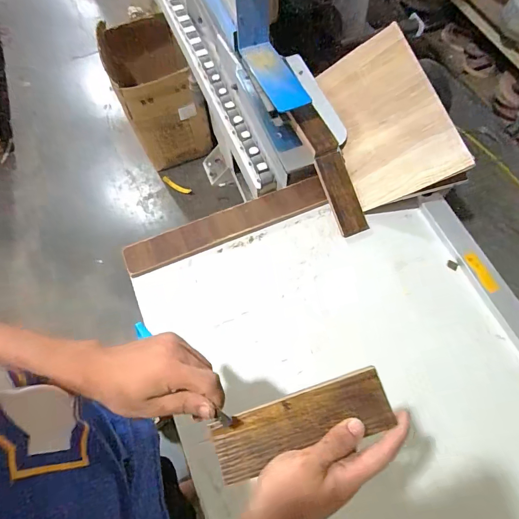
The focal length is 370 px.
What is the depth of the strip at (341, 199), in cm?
80.2
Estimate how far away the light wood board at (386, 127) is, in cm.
80.7
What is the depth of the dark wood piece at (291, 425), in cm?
35.8
